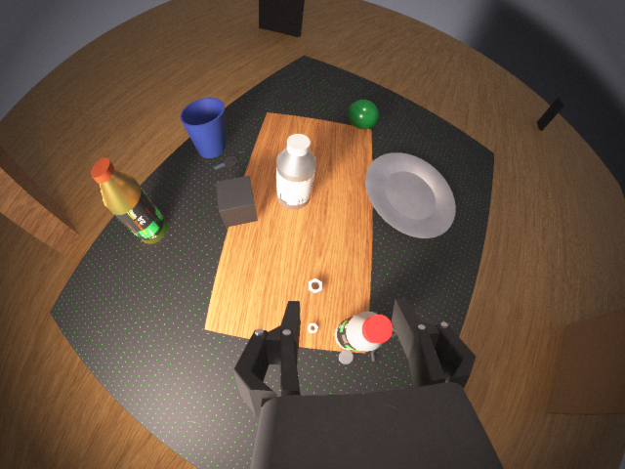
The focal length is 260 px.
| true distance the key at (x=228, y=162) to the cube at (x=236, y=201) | 0.134 meters. |
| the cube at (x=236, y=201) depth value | 0.359 meters. |
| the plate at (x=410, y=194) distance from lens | 0.463 meters. |
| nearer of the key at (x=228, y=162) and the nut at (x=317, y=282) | The nut. |
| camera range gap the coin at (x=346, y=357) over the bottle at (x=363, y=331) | 0.087 meters. |
